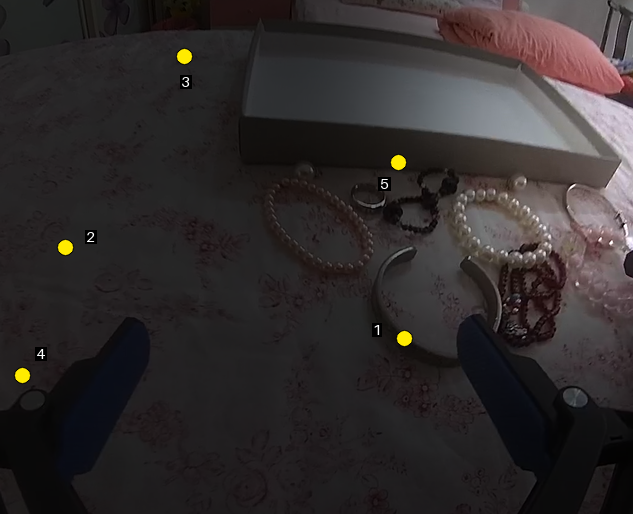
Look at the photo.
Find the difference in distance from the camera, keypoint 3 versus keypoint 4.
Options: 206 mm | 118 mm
206 mm
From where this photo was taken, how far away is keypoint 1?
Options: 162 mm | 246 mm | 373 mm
162 mm
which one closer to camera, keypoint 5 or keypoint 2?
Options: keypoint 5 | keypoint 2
keypoint 2
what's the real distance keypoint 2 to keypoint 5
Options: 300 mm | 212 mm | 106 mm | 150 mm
212 mm
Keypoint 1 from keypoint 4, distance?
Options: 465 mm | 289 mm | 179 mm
179 mm
